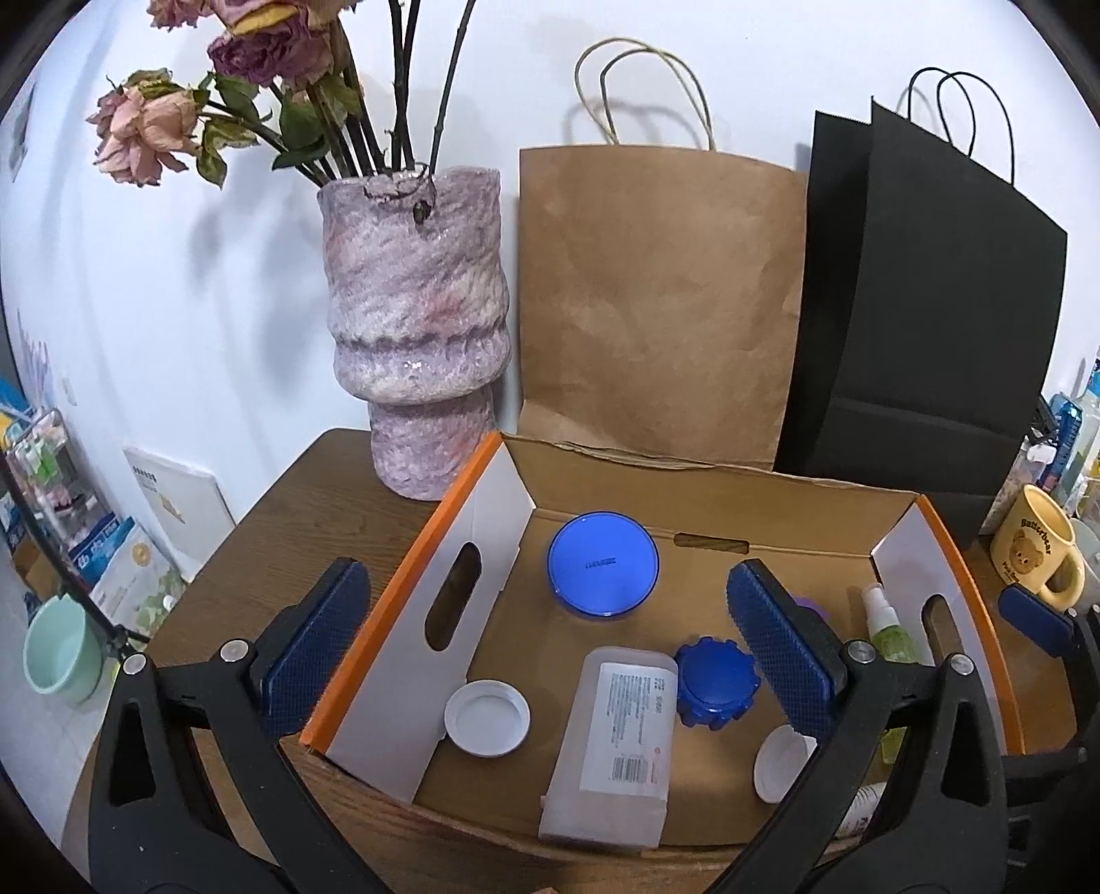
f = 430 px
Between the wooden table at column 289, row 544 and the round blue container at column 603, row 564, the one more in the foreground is the round blue container.
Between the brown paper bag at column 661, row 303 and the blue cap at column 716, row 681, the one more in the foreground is the blue cap.
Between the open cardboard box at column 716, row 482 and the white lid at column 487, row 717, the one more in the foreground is the white lid.
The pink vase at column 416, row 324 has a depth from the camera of 230 mm.
